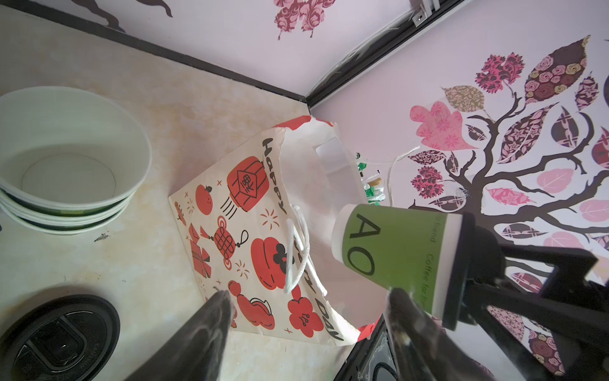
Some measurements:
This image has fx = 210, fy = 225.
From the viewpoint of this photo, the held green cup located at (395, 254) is 17.8 centimetres away.
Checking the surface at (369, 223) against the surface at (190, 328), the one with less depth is the surface at (190, 328).
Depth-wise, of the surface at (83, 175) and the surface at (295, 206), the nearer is the surface at (295, 206).
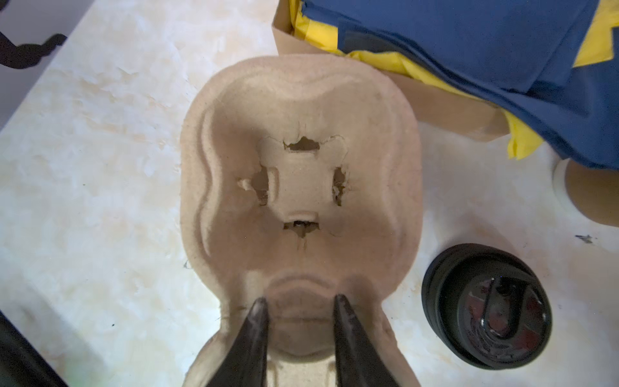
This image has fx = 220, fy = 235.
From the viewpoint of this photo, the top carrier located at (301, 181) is 13.9 centimetres away.
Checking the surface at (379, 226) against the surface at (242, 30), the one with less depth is the surface at (379, 226).
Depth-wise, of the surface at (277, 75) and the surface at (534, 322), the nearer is the surface at (277, 75).
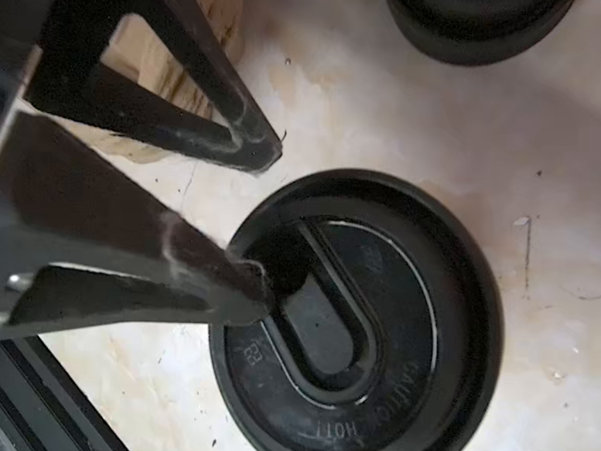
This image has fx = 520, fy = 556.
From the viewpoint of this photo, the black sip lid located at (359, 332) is 13.6 centimetres away.
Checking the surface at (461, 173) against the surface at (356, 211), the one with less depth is the surface at (356, 211).
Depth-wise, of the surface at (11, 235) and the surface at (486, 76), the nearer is the surface at (11, 235).
